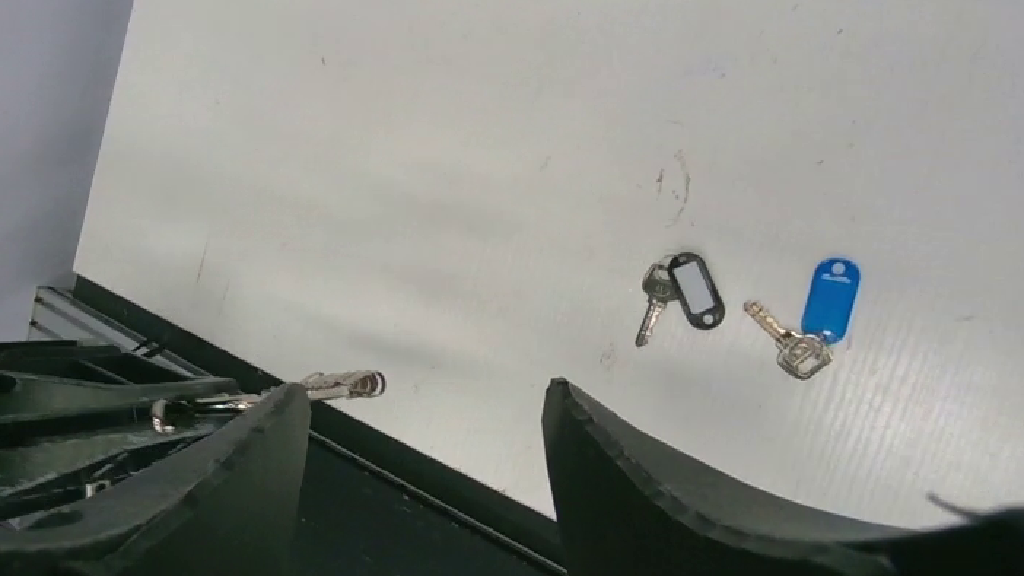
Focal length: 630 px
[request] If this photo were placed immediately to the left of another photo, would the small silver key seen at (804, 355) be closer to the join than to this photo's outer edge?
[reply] Yes.
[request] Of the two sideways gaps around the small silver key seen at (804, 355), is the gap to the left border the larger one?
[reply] Yes.
